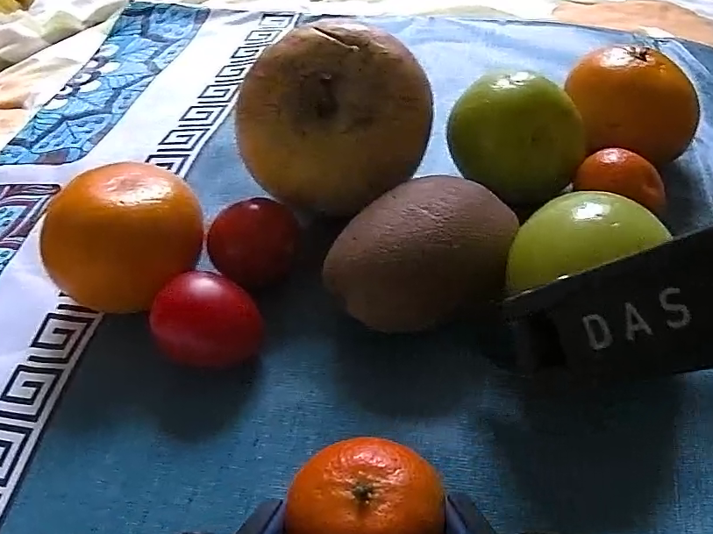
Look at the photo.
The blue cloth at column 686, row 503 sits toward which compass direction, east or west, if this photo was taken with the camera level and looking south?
west
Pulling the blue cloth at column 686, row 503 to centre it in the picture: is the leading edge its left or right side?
left
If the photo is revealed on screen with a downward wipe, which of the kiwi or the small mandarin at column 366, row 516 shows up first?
the kiwi
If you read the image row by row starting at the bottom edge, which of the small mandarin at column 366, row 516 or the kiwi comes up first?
the small mandarin
